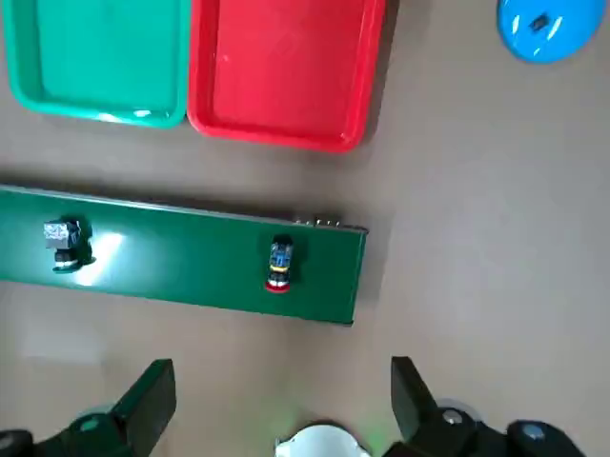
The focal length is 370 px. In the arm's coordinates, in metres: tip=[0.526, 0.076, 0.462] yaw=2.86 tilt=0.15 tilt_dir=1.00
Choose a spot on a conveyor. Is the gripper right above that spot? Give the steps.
Conveyor: at (180, 257)
Spot straight below the gripper: (313, 191)
Gap right in the image ≈ -0.202 m
Gap up in the image ≈ -0.091 m
Image right, in the arm's axes = (cos(yaw), sin(yaw)) = (cos(2.86), sin(2.86)) = (-0.961, 0.278)
Image up, in the arm's axes = (-sin(yaw), cos(yaw)) = (-0.278, -0.961)
Move = gap right * image right + gap up * image up = -0.202 * (-0.961, 0.278) + (-0.091) * (-0.278, -0.961) = (0.219, 0.031) m
Goal = tip + move = (0.526, 0.076) + (0.219, 0.031) = (0.745, 0.107) m
Distance to move = sqrt(0.219^2 + 0.031^2) = 0.221 m
Lined up (within 0.02 m)? 0.221 >= 0.02, so no
